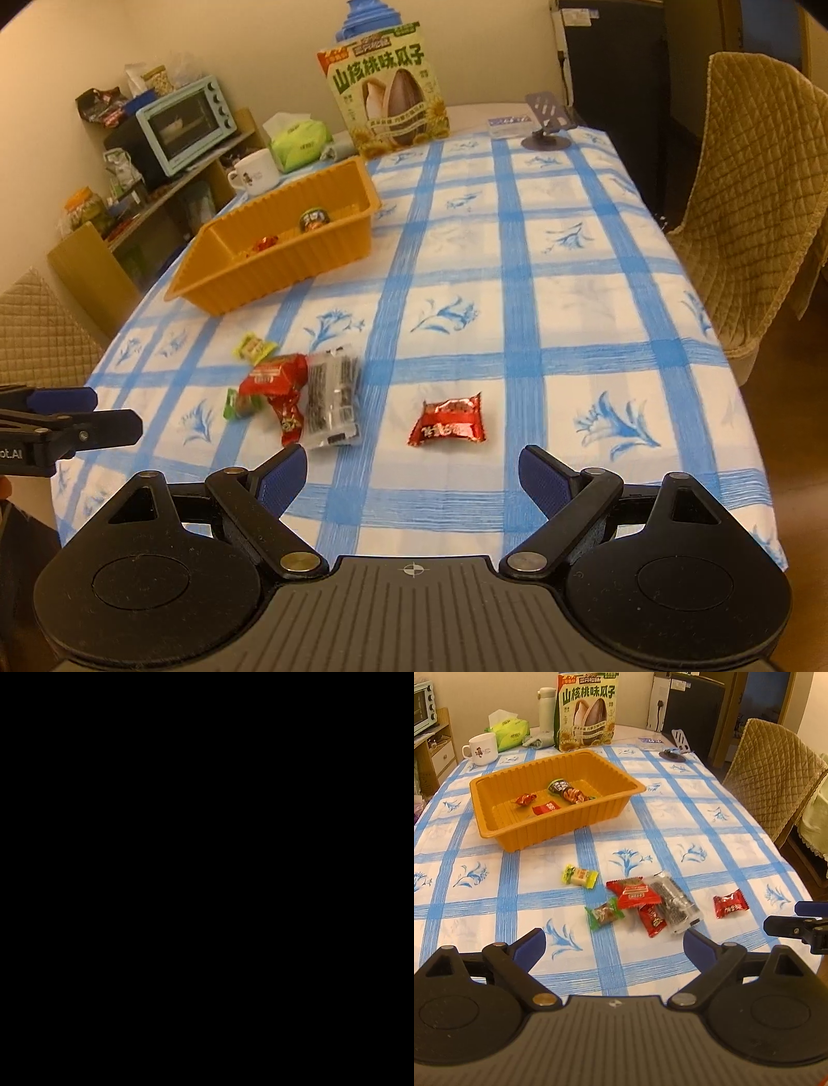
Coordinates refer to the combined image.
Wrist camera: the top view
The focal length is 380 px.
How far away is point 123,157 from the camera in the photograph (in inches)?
36.77

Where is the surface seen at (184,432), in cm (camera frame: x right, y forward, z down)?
(-22.1, 32.3, 7.3)

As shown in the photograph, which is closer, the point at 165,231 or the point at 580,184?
the point at 580,184

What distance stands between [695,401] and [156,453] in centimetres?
46.9

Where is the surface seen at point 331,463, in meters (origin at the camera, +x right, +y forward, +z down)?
(-0.058, 0.266, 0.076)

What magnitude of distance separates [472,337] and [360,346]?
0.318 ft

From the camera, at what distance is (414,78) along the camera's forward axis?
572 mm

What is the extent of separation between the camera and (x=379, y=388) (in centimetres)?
30.0

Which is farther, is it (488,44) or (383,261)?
(488,44)

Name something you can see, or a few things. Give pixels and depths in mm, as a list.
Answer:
- lone red packet [448, 420]: 253 mm

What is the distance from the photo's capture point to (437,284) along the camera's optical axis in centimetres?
36.7

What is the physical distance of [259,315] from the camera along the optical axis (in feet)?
1.350

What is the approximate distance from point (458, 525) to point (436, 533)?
0.015 m

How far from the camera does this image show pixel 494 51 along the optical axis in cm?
97.3

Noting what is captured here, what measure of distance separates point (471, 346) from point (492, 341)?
1.7cm

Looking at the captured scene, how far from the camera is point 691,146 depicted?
6.327ft

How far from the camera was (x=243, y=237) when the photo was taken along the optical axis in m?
0.535

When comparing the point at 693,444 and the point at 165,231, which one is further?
the point at 165,231
